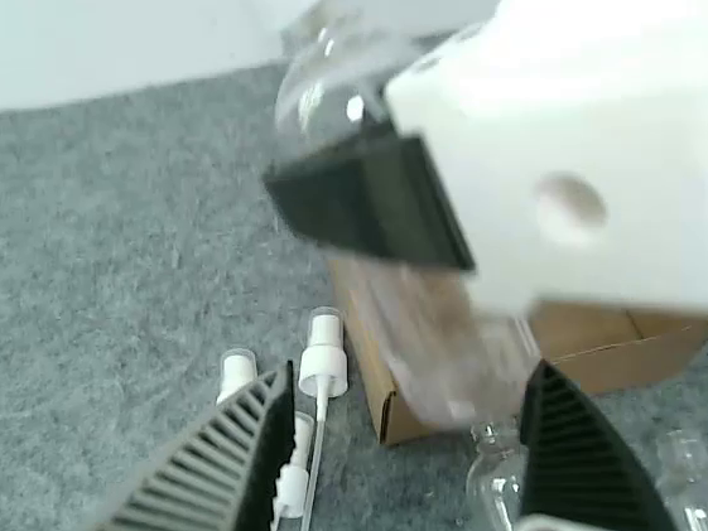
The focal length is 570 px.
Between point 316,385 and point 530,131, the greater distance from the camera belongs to point 316,385.
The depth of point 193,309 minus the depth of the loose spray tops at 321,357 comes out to 4.3 cm.
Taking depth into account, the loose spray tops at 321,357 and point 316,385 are 1.3 cm apart.
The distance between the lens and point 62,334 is 28.9 cm.
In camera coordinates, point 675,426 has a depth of 23.6 cm.
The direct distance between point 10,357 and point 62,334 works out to 2.6 cm.
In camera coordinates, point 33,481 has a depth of 24.6 cm.
